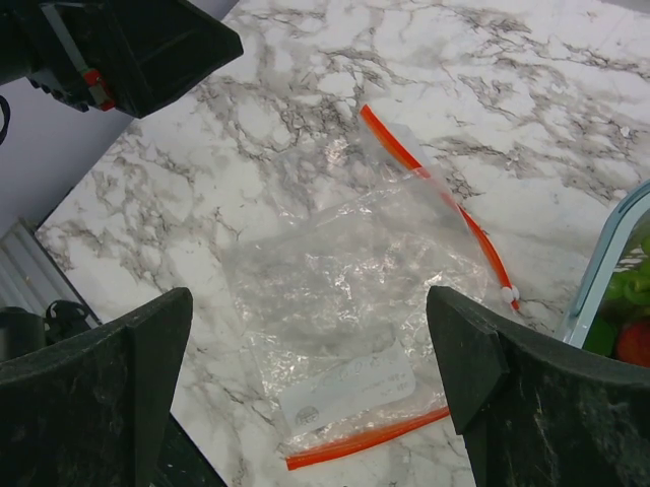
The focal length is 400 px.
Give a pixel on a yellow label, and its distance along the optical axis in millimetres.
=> This photo doesn't show any yellow label.
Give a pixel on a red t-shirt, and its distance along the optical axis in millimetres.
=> The camera can't see the red t-shirt from here.
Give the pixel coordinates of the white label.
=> column 350, row 391
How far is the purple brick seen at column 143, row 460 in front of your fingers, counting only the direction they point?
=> This image doesn't seem to have a purple brick in it.
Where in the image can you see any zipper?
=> column 485, row 244
